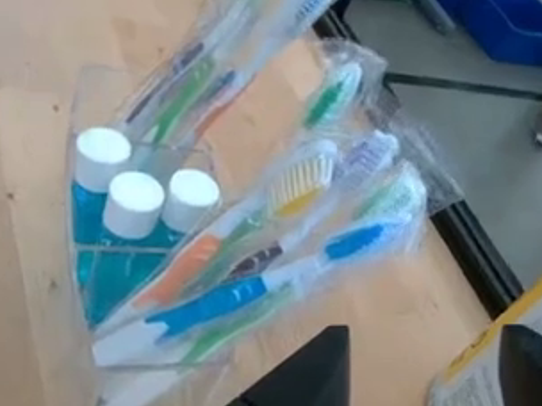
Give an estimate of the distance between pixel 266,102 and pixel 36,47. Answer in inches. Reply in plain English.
In the real scene, pixel 266,102 and pixel 36,47 are separated by 6.7in, point to point.
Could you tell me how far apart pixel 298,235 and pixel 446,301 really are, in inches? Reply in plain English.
The 3D distance between pixel 298,235 and pixel 446,301 comes to 10.0in.
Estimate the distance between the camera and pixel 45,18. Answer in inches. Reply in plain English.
As far as I can tell, pixel 45,18 is 18.8in from the camera.
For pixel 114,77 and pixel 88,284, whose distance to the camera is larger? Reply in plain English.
Given pixel 114,77 and pixel 88,284, the farther one from the lens is pixel 114,77.
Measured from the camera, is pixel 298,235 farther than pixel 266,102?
no
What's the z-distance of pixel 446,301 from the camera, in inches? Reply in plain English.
The photo places pixel 446,301 at a depth of 16.0in.
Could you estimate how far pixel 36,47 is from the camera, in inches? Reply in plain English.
The estimated depth of pixel 36,47 from the camera is 17.7in.
